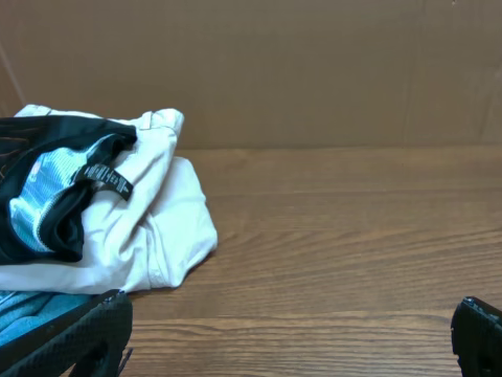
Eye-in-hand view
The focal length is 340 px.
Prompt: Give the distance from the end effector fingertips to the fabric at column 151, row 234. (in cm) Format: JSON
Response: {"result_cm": 28.4}

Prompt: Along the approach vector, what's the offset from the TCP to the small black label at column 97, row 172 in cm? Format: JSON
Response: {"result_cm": 21.7}

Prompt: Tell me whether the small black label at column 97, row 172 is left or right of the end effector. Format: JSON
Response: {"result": "left"}

